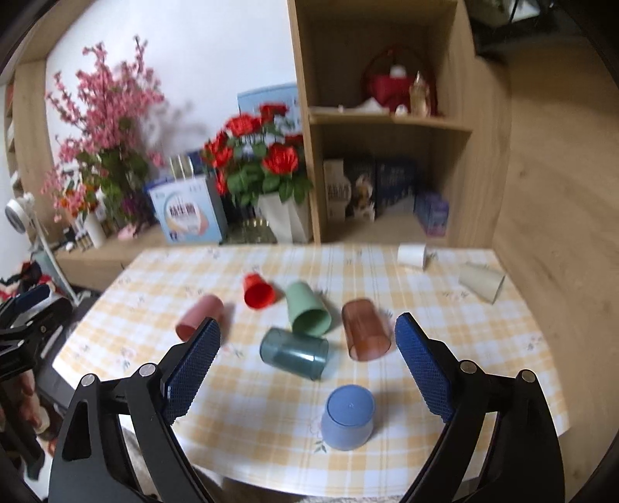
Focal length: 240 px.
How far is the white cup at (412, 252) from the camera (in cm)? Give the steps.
Real size ≈ 5.7 cm
Edges: (409, 267), (415, 243)
Apparent size = sqrt((415 - 409)^2 + (267 - 243)^2) = 25 px
Distance = focal length * real size / apparent size = 240 * 5.7 / 25 = 54.7 cm
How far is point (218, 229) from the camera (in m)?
0.807
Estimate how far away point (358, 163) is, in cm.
72.4
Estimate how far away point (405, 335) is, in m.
0.100
